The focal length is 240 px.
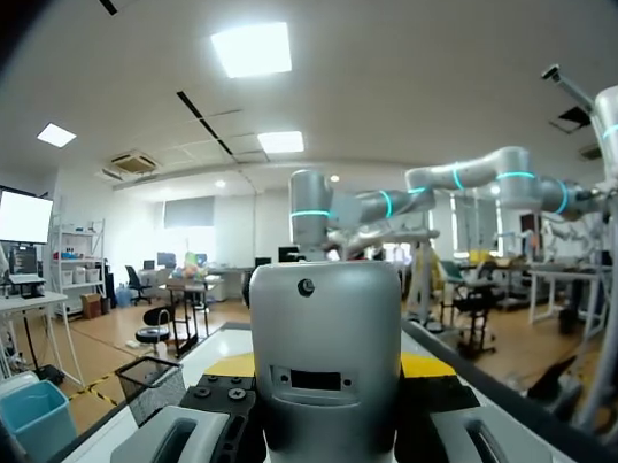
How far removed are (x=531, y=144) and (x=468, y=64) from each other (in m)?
2.18

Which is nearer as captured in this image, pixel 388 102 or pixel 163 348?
pixel 163 348

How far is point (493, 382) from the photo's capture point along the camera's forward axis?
284 mm

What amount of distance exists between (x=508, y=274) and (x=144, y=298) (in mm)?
7470

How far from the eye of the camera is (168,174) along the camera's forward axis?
4.07 meters

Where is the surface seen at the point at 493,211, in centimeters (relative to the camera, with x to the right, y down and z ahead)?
(386.0, -49.7, 406.7)

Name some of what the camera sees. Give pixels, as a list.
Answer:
- probe [327,392]

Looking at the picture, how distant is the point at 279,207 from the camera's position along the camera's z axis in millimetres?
5194

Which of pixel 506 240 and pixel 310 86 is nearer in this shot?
pixel 310 86

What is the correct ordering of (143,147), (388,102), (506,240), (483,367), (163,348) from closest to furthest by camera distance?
(483,367) < (163,348) < (388,102) < (143,147) < (506,240)

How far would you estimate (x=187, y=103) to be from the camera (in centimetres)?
214.9

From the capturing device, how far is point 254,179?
467.6 centimetres

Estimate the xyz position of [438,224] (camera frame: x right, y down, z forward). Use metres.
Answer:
(2.615, -0.176, 4.465)

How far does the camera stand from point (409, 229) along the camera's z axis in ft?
6.50

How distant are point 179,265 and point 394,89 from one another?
275.9 cm

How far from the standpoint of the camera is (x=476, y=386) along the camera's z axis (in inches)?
11.42

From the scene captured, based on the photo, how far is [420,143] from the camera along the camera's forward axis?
318.0 centimetres

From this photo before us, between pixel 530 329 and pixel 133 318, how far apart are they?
5.75 metres
